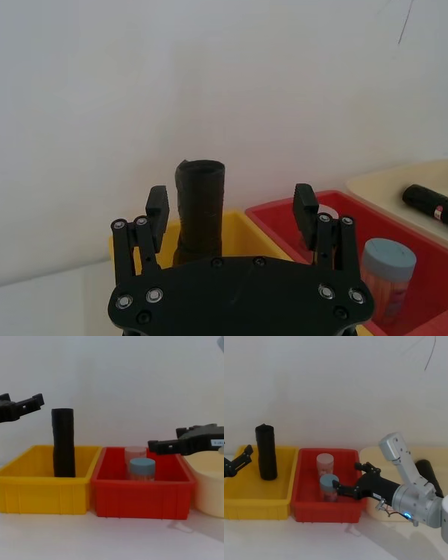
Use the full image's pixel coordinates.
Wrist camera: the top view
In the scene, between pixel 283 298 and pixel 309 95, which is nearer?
pixel 283 298

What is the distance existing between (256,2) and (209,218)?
10.80 inches

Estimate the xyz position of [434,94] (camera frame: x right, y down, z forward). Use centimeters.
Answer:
(43.6, -15.2, 60.4)

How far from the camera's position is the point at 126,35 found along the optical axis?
12.78 inches

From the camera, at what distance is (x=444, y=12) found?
522 millimetres

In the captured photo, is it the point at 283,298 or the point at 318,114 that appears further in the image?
the point at 318,114

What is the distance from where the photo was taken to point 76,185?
14.46 inches

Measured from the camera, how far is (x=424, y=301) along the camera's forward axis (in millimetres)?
375

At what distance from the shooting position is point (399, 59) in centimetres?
51.6

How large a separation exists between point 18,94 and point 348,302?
35.1 centimetres

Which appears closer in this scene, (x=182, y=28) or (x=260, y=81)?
(x=182, y=28)

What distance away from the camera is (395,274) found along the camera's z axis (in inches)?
12.21

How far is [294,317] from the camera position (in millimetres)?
98

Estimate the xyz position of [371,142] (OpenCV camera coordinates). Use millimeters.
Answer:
(290, -50, 579)

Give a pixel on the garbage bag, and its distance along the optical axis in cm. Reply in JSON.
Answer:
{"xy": [200, 206], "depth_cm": 29.6}

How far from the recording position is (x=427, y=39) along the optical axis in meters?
0.53

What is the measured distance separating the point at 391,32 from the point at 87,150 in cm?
50.2

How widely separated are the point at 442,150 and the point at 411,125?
6.57 inches
